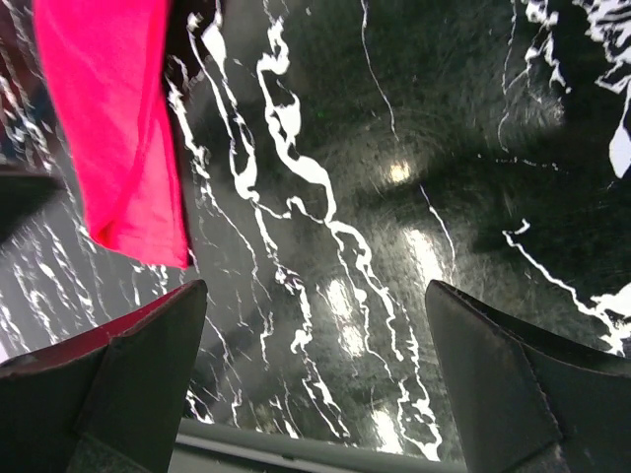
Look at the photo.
> How distant is the pink cloth located at (x=102, y=48) from the gripper fingertips?
Options: 28 cm | 19 cm | 42 cm | 62 cm
19 cm
